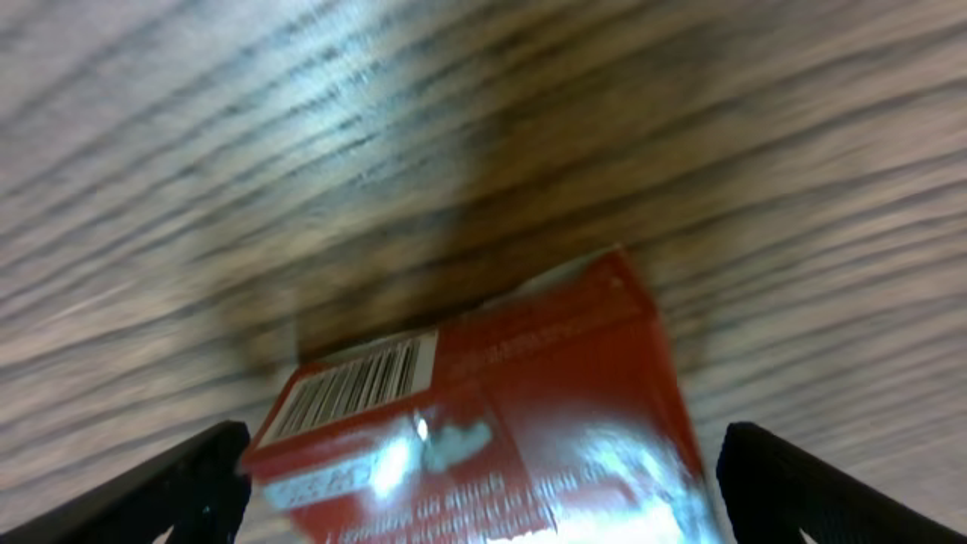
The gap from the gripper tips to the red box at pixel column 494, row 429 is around 22 mm.
